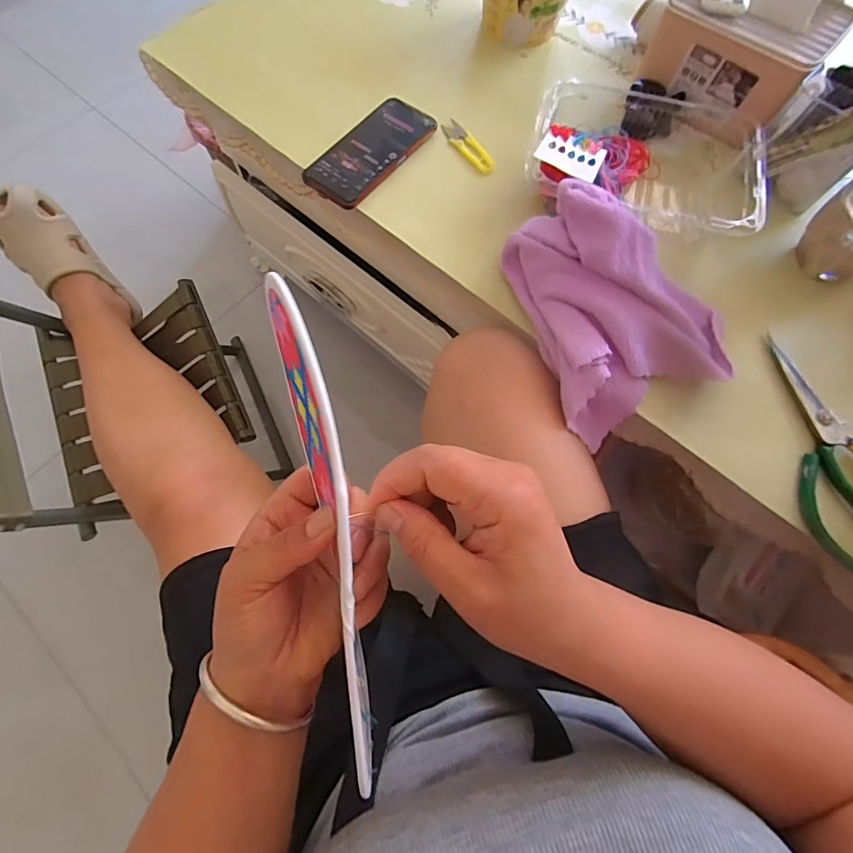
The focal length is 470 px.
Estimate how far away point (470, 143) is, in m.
0.554
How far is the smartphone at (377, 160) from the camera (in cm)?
54.7
